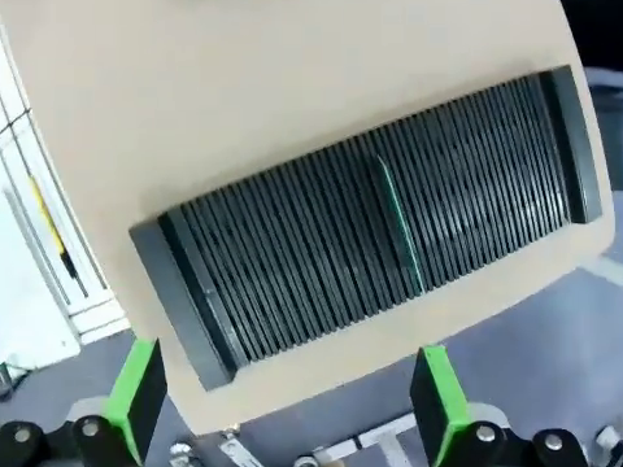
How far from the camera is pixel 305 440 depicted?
1.566 metres

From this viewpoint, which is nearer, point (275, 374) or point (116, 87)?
point (116, 87)

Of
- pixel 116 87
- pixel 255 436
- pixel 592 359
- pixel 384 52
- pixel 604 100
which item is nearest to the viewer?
pixel 116 87

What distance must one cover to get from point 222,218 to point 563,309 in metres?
1.710

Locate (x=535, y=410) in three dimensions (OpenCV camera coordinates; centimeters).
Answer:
(99.3, 77.7, 178.1)

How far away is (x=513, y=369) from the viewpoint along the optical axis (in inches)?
66.68

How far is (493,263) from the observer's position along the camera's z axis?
51.1 cm

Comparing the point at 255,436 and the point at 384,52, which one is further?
the point at 255,436

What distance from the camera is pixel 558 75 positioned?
1.422 feet

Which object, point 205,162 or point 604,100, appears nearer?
point 205,162

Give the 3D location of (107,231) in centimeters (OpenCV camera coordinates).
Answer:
(-20.2, -0.1, 43.0)

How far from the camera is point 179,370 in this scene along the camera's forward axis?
473 mm

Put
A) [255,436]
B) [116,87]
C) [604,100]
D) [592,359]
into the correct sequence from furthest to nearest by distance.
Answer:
[592,359] > [255,436] > [604,100] > [116,87]

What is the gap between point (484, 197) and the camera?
18.51 inches

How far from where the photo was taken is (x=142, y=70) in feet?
1.323

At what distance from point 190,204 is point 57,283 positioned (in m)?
0.288

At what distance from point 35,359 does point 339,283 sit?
0.449m

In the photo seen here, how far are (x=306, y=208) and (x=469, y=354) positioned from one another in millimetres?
1420

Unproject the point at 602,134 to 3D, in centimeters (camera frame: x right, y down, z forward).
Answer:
(86.0, -28.4, 115.7)

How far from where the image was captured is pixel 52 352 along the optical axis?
0.565 meters

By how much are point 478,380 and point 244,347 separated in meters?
1.482

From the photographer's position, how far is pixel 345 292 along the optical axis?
0.463m

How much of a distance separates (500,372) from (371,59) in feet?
5.236
